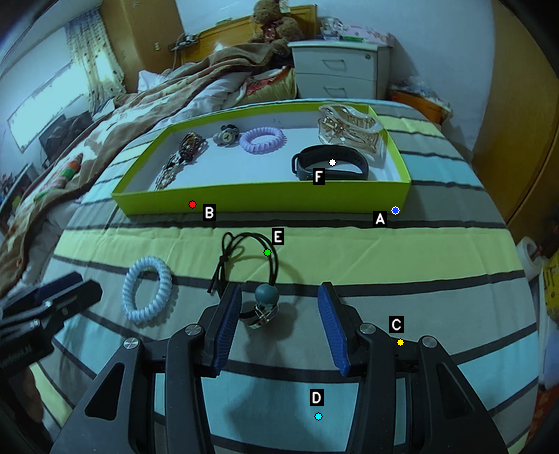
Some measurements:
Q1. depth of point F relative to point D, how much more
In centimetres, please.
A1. 11.1

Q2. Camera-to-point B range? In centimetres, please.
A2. 16.8

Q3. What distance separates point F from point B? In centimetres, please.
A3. 13.2

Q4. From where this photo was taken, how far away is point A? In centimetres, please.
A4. 14.6

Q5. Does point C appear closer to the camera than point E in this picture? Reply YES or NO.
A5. YES

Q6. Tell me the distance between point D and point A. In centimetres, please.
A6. 14.8

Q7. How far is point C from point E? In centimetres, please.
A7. 10.2

